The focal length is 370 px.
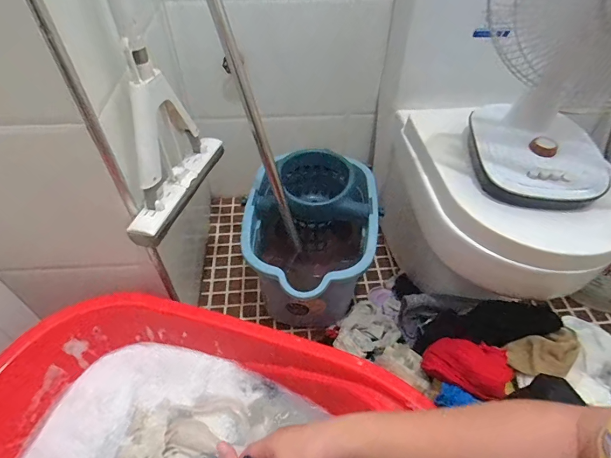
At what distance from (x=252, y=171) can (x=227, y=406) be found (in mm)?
710

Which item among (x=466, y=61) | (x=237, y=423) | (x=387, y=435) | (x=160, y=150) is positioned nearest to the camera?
(x=387, y=435)

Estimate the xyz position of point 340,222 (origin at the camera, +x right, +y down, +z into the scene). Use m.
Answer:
(0.082, -0.015, 0.871)

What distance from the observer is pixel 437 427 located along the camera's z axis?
0.34m

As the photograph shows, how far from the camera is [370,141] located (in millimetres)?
1128

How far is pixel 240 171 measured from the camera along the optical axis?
118.9 cm

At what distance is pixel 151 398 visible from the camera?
709 millimetres

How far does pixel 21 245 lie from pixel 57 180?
15.6 cm

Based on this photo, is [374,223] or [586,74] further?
[374,223]

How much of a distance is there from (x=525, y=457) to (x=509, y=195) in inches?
16.70

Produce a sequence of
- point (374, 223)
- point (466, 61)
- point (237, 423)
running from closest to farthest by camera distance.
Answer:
point (237, 423) → point (374, 223) → point (466, 61)

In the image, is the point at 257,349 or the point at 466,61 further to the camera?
the point at 466,61

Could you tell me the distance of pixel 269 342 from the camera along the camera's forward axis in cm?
70.0

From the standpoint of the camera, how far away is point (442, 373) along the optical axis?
0.62m

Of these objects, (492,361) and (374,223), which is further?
(374,223)

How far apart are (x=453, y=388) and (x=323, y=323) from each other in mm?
377

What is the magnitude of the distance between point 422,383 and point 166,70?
3.113 feet

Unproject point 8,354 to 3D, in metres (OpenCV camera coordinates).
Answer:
(-0.508, 0.215, 0.633)

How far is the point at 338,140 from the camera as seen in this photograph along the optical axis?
3.651 feet

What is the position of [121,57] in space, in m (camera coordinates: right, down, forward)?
(-0.268, -0.250, 0.540)

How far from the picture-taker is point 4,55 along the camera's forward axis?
516 millimetres

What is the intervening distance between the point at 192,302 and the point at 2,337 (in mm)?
394

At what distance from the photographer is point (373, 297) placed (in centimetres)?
101.4
